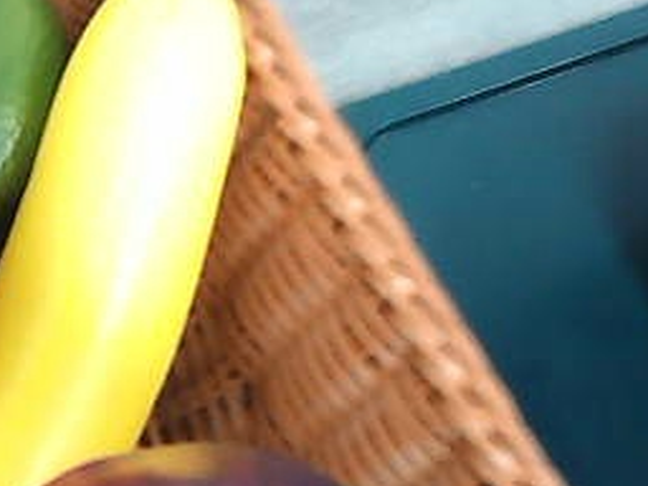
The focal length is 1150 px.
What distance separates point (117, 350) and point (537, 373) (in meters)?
0.12

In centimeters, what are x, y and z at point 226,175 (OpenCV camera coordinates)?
(-2.3, -1.6, 27.2)

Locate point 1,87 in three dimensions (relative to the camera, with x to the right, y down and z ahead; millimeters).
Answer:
(-71, -34, 250)

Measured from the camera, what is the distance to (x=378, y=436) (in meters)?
0.24

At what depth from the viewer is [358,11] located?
35.4cm

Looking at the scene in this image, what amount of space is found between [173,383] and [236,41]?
0.276 feet

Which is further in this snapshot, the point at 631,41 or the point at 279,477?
the point at 631,41

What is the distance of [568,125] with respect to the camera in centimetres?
34.5

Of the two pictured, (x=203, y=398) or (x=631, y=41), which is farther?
(x=631, y=41)

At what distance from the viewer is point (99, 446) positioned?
22.4 centimetres

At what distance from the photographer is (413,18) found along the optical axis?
1.167ft

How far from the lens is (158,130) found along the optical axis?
0.24 meters

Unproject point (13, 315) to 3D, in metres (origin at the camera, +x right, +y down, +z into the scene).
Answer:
(-0.064, 0.015, 0.231)

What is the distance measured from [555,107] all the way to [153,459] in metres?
0.26

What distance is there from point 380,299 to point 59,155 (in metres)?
0.07

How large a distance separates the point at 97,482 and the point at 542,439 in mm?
204

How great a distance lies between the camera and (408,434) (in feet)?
0.79

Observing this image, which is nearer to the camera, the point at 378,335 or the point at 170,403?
the point at 378,335

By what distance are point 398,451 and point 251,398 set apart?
48 mm

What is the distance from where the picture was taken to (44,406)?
0.728 ft

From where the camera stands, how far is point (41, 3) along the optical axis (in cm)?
26.7

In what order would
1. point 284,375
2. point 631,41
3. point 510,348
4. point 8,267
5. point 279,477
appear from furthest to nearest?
point 631,41, point 510,348, point 284,375, point 8,267, point 279,477

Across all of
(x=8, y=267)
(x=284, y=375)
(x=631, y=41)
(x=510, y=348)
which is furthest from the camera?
(x=631, y=41)
